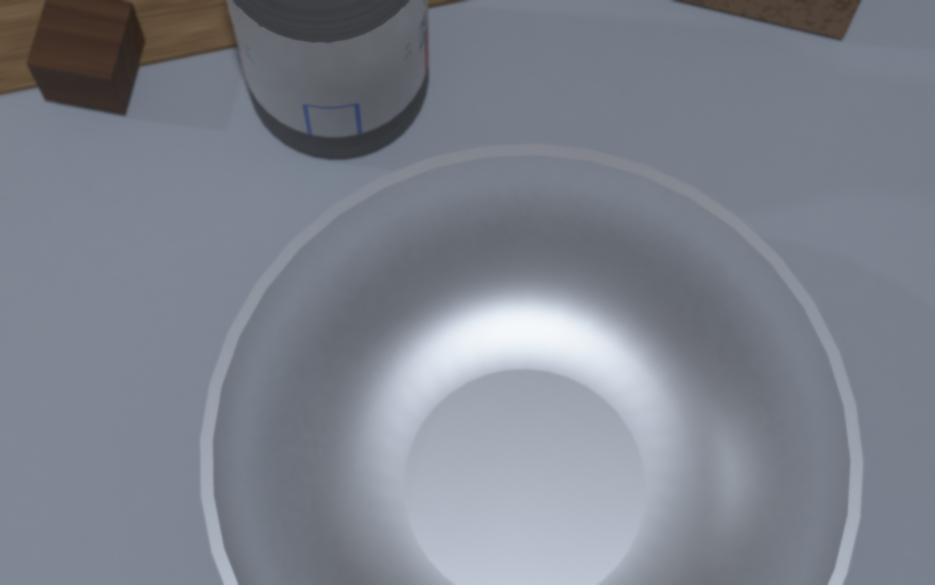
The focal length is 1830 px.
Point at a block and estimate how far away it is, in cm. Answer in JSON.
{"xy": [87, 53], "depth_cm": 48.3}
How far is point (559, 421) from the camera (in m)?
0.47
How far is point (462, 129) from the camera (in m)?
0.51
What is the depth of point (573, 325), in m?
0.48
